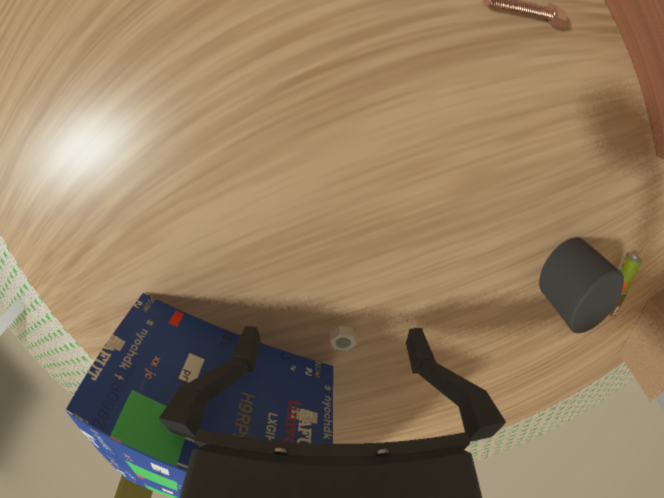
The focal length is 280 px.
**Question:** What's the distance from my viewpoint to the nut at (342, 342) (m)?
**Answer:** about 0.154 m

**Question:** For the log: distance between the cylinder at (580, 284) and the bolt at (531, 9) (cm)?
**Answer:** about 12.6 cm

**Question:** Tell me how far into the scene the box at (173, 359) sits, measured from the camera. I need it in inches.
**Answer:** about 4.8 in

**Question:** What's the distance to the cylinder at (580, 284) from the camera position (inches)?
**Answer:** about 4.0 in

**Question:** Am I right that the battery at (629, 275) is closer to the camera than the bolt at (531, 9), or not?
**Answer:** nope

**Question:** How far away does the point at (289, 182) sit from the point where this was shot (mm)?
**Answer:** about 112 mm

